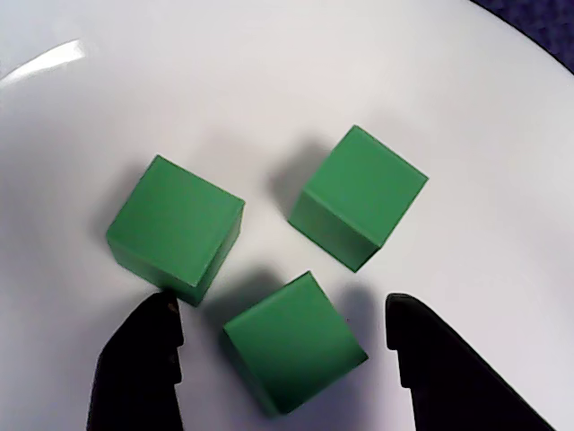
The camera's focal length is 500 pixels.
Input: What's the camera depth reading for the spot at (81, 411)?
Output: 0.102 meters, roughly.
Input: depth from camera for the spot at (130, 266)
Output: 0.112 meters, roughly.
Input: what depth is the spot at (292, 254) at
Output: 0.132 meters or so.
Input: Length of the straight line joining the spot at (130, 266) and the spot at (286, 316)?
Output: It's about 0.041 meters.
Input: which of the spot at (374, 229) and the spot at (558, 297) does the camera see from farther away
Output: The spot at (558, 297) is farther.
